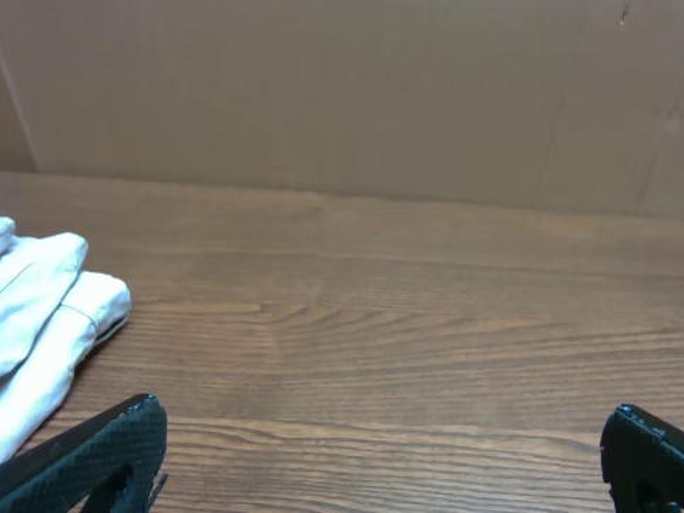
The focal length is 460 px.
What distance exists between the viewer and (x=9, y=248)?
340 millimetres

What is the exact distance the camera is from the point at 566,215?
59.0cm

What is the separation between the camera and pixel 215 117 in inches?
23.20

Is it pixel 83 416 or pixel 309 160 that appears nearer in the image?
pixel 83 416

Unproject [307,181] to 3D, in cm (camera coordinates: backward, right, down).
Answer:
(-62.2, -4.4, -9.9)

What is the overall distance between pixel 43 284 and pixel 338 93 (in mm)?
372

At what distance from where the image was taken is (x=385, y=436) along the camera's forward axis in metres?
0.289

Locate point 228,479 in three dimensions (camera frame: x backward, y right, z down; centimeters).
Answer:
(-26.4, -6.2, 12.4)

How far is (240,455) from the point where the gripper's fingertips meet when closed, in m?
0.212

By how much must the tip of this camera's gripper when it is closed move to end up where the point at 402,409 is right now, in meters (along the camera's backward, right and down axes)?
(-0.214, 0.033, 0.069)

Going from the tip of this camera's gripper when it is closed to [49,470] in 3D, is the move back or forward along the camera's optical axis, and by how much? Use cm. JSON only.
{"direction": "back", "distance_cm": 2.7}

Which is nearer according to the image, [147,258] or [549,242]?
[147,258]

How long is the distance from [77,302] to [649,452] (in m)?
0.342

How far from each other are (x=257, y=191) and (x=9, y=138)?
32.5 cm

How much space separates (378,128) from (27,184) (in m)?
0.439

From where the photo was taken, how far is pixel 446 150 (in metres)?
0.581

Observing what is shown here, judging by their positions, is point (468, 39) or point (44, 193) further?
point (44, 193)

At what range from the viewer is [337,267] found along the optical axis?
0.462 m

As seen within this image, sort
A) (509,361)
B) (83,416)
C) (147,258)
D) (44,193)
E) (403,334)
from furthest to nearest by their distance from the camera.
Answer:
1. (44,193)
2. (147,258)
3. (403,334)
4. (509,361)
5. (83,416)

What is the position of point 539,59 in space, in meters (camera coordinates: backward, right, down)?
(-0.515, 0.229, -0.229)

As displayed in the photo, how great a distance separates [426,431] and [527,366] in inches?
4.18

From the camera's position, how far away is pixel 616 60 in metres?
0.507

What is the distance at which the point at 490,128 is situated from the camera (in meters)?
0.560

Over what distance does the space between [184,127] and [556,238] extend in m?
0.478

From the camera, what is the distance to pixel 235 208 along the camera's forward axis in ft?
1.867

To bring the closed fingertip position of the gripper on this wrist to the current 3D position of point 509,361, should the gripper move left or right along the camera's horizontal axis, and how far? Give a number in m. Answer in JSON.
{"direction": "right", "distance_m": 0.123}

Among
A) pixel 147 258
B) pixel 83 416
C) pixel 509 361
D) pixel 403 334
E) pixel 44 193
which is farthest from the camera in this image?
pixel 44 193
